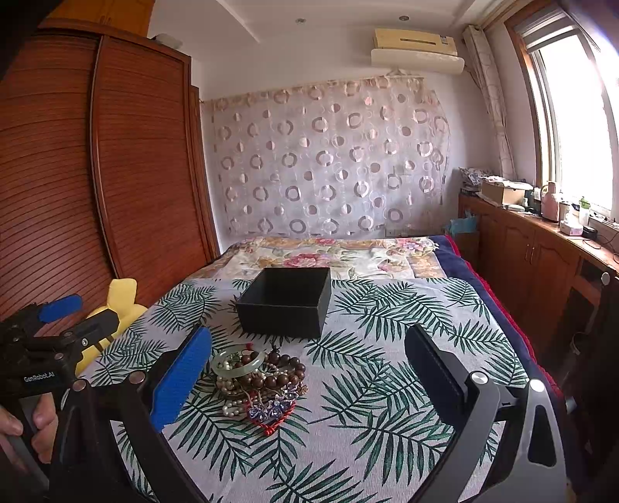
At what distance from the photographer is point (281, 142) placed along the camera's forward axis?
202.9cm

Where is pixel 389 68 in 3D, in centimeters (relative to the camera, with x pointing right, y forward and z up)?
(75.2, 157.2, 178.3)

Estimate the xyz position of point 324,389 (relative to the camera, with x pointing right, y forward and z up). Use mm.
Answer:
(19, 252, -152)

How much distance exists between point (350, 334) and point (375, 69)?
7.631ft

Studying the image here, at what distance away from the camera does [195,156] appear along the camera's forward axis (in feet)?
4.216

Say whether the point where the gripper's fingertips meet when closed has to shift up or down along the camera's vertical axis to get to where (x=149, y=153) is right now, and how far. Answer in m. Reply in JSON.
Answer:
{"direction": "up", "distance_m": 0.576}

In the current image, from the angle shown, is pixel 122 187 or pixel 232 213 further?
pixel 232 213

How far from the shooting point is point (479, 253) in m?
1.582

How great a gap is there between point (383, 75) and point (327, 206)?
1418 mm

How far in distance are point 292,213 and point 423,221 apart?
1.260m

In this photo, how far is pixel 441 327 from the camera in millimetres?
319

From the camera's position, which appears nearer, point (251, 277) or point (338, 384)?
point (338, 384)

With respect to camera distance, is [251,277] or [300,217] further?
[300,217]

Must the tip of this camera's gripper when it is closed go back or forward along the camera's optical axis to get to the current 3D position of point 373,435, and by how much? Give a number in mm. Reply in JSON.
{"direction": "forward", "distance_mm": 56}

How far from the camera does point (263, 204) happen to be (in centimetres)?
229.4

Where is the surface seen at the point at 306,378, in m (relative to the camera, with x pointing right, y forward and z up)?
(-0.002, 0.271, -0.146)

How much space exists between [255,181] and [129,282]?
1818mm

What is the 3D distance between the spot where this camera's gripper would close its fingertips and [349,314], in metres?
0.270

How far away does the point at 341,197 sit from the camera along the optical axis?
2152 millimetres

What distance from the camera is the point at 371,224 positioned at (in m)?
2.199

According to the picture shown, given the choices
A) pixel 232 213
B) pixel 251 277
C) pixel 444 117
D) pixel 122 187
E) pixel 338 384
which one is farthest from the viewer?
pixel 232 213

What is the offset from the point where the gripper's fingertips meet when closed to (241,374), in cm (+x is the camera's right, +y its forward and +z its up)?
(-7.8, 11.5, -9.4)

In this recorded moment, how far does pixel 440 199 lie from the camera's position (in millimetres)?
1945

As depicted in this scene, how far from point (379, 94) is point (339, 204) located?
1130mm

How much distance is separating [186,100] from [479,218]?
7.534 ft

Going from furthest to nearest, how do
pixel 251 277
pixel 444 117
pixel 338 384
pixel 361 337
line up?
pixel 444 117 > pixel 251 277 > pixel 361 337 > pixel 338 384

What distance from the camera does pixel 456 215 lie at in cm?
196.7
